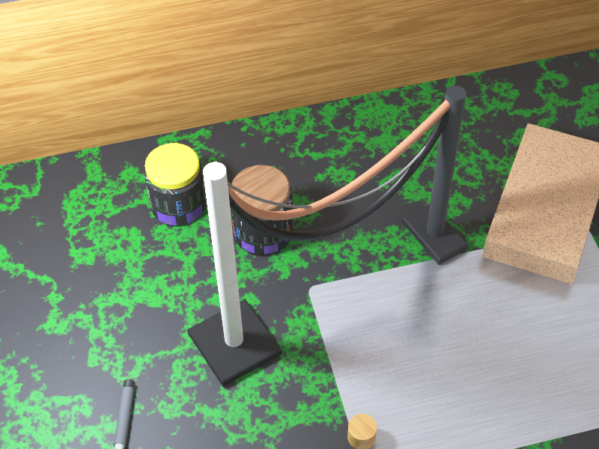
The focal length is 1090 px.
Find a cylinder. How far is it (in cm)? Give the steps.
Location: (362, 431)
Edge pixels: (348, 430), (376, 432)
Apparent size = sqrt((376 - 348)^2 + (432 - 430)^2) = 28 px
True size: about 3.5 cm
Distance = focal length * true size / apparent size = 1090 * 3.5 / 28 = 136.2 cm
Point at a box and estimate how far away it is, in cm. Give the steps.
Location: (546, 204)
Edge pixels: (504, 188), (592, 215)
Apparent size = sqrt((592 - 504)^2 + (215 - 188)^2) = 92 px
True size: about 13.1 cm
Distance = focal length * true size / apparent size = 1090 * 13.1 / 92 = 155.2 cm
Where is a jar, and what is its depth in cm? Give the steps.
Location: (175, 184)
Edge pixels: (169, 144), (180, 224)
Apparent size = sqrt((180 - 169)^2 + (224 - 144)^2) = 81 px
True size: about 12.1 cm
Distance = focal length * true size / apparent size = 1090 * 12.1 / 81 = 162.8 cm
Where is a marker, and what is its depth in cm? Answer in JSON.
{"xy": [124, 414], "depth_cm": 142.1}
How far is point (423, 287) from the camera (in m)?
1.551
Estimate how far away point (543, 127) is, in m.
1.673
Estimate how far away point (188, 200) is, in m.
1.576
